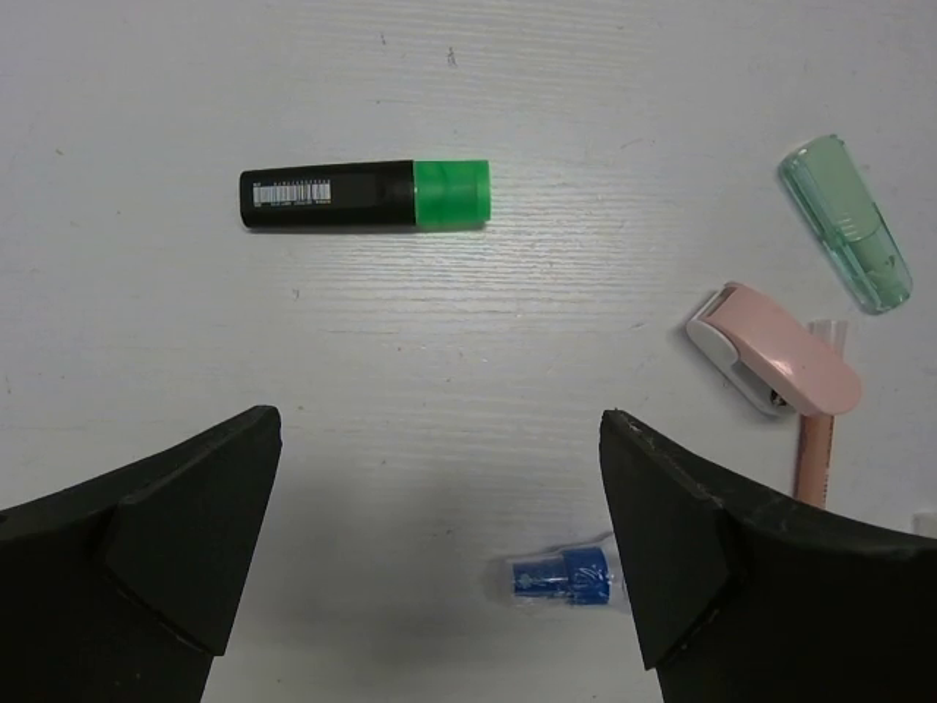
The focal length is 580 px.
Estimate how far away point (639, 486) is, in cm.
11.7
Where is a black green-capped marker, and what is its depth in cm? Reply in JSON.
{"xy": [388, 194], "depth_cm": 23.8}
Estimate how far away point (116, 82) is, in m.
0.246
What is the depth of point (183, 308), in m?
0.247
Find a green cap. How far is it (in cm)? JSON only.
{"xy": [454, 189], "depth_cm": 23.9}
